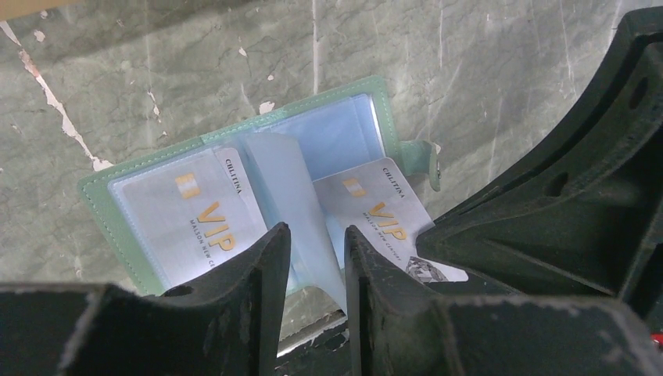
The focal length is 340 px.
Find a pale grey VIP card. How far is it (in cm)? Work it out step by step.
Position in the image: (187, 203)
Opposite edges: (136, 236), (252, 191)
Apparent span = √((252 − 136)² + (236 − 191)²) = 124 px
Physical span ≈ 5.8 cm
Distance = focal length × physical span ÷ apparent span = 340 × 5.8 ÷ 124 = 15.9 cm
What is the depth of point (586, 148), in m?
0.100
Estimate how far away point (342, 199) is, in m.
0.179
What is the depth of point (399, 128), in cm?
20.1
